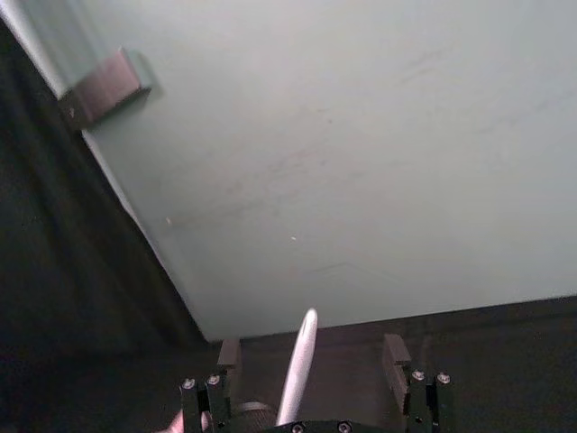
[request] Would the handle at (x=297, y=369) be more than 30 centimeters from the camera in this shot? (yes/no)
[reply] no
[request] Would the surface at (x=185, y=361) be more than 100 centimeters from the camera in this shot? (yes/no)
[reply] no
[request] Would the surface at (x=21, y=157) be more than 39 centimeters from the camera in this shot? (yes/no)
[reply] yes
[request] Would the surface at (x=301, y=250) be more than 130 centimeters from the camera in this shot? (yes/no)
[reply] no
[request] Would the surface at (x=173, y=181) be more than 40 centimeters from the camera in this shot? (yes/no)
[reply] yes
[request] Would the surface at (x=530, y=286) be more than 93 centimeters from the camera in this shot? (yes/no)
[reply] no
